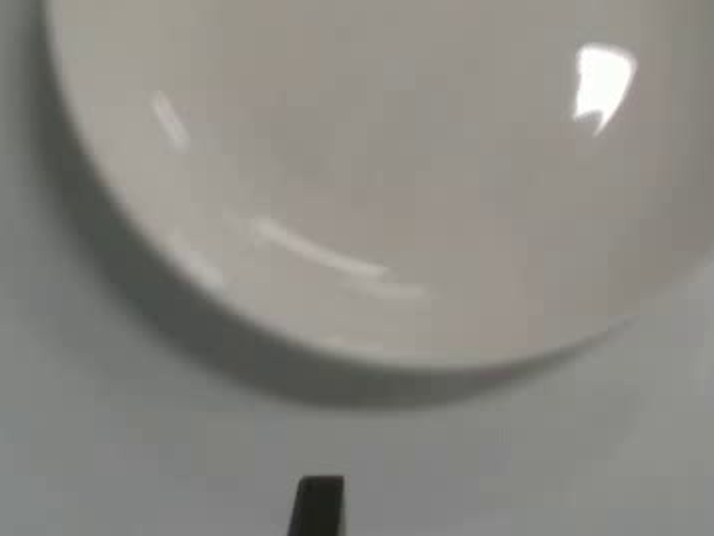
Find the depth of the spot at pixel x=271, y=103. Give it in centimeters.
30.3

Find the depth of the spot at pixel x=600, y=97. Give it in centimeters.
30.8

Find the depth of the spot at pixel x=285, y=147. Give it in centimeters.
30.1

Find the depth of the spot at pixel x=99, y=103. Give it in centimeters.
28.6

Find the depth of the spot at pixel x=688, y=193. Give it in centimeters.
29.2

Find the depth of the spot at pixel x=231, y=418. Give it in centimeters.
29.7

